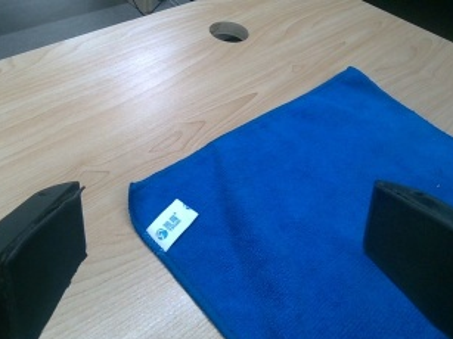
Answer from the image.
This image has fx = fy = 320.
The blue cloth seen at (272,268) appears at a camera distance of 21 centimeters.
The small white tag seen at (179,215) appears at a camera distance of 23 centimeters.
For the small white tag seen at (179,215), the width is 2 centimeters.
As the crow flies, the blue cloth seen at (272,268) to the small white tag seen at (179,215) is 7 centimeters.
